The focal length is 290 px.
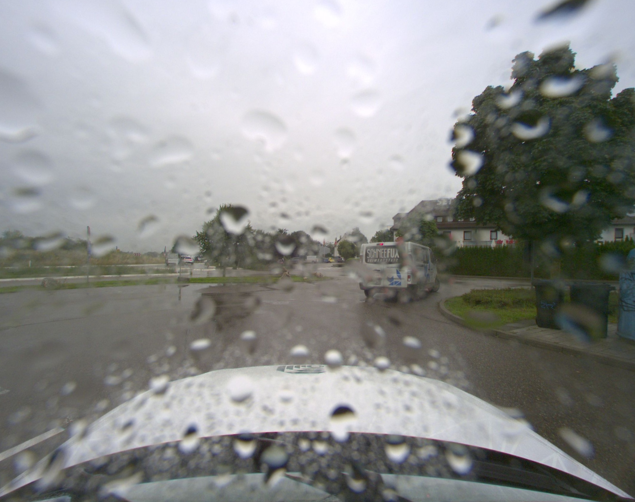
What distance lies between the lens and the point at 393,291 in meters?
9.57

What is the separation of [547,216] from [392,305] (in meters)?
4.77

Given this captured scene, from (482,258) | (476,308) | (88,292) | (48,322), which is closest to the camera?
(48,322)

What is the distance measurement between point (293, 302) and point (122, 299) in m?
5.99

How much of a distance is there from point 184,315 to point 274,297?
3694 millimetres

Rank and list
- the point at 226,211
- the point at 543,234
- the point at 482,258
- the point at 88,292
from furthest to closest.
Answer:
the point at 482,258, the point at 226,211, the point at 88,292, the point at 543,234

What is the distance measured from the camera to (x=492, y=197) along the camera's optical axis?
358 inches

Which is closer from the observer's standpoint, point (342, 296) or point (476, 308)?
point (476, 308)

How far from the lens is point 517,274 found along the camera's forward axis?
28.3 m

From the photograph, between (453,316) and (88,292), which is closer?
(453,316)

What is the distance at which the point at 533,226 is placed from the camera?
8.86m

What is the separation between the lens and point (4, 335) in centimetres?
516

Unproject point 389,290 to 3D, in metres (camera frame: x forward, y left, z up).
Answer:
(9.58, -2.29, -1.26)

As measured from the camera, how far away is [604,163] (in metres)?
8.33

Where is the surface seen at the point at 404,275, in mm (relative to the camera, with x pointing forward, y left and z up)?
(9447, -2722, -774)

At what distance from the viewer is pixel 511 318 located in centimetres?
662

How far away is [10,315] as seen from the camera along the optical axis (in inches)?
266

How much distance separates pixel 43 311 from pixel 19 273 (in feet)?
94.1

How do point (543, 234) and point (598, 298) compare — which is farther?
point (543, 234)

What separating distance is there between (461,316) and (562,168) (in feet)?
14.1

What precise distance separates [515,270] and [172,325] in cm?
3101

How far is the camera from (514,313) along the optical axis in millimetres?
6856

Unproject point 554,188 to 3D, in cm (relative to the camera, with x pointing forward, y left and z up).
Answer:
(825, -626, 165)
